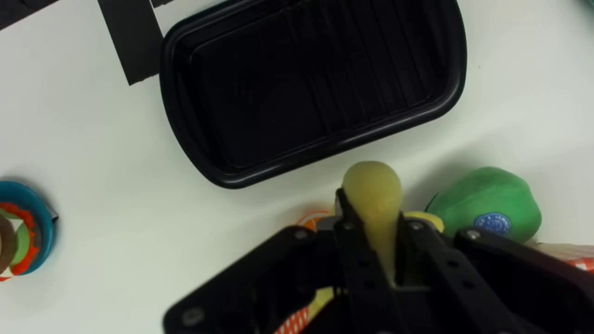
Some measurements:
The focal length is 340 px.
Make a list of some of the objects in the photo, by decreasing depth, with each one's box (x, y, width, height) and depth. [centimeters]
1. blue bowl: [0, 181, 54, 94]; 34.0 cm
2. black tape strip: [98, 0, 65, 85]; 32.9 cm
3. black plastic tray: [161, 0, 305, 188]; 31.7 cm
4. green plush toy: [426, 167, 116, 77]; 24.7 cm

